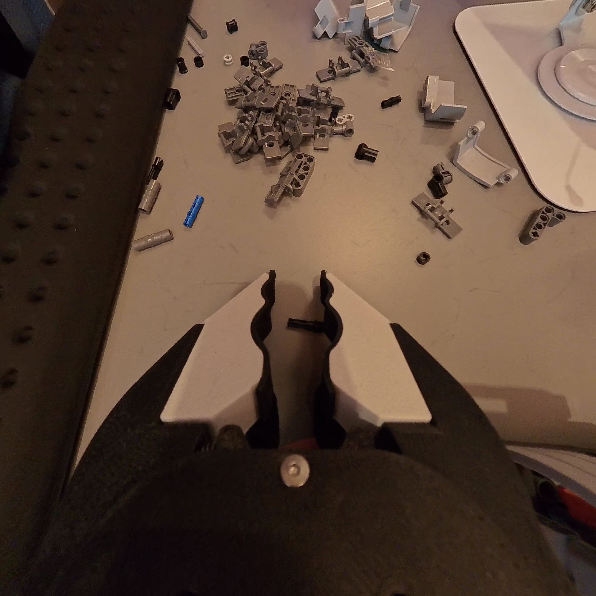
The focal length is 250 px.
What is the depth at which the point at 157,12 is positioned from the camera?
0.675 ft

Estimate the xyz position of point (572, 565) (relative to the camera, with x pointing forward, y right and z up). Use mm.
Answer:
(68, 74, -72)

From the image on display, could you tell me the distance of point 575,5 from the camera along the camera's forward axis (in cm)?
21.3

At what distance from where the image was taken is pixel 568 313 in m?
0.157

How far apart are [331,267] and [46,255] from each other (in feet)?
0.547

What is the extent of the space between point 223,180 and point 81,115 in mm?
102

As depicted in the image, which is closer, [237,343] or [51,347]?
[237,343]

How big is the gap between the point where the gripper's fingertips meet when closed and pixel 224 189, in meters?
0.088

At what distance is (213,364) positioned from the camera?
0.077 metres

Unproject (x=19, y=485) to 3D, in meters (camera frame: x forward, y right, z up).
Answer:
(0.113, -0.126, -0.084)

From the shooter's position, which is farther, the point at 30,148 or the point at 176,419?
the point at 30,148

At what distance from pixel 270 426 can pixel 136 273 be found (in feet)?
0.417

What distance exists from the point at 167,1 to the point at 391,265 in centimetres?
29.2

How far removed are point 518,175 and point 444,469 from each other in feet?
0.748

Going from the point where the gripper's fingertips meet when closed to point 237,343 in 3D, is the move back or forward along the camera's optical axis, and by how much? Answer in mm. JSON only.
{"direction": "back", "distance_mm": 68}

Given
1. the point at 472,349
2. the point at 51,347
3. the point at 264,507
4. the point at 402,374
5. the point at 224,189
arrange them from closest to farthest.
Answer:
1. the point at 264,507
2. the point at 402,374
3. the point at 51,347
4. the point at 472,349
5. the point at 224,189

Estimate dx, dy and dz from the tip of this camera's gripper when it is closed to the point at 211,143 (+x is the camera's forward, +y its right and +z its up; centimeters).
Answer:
(4.0, -6.7, 10.4)

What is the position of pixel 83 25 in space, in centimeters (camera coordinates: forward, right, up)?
(19.7, -16.9, 21.5)

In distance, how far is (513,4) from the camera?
0.783 feet

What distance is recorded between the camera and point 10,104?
174mm

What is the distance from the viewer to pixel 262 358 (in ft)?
0.258

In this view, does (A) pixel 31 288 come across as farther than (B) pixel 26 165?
No

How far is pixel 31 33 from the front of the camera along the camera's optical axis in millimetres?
202

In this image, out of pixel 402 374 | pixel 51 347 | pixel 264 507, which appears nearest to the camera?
pixel 264 507

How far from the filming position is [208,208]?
0.176 m

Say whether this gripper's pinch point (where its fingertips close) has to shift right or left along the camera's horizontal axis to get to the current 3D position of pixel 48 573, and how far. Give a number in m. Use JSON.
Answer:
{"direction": "left", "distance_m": 0.041}

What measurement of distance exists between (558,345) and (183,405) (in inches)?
8.14
